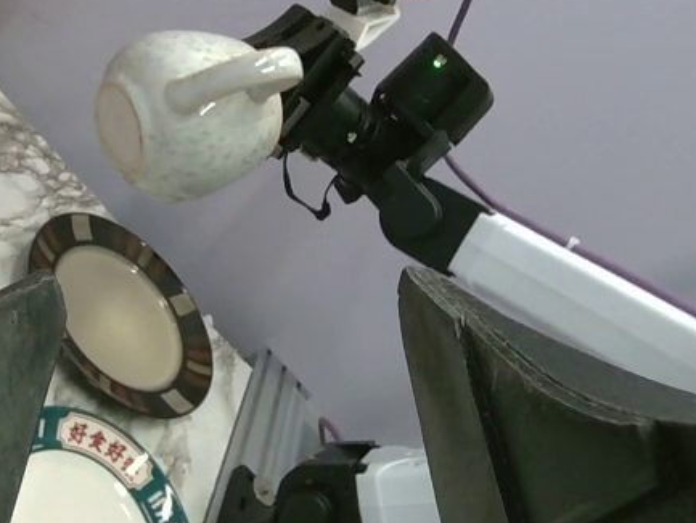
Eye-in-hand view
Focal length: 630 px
If the hand keeps moving straight where it points, how far until the fingertips are level with the lettered plate, in cm?
=> 4.1
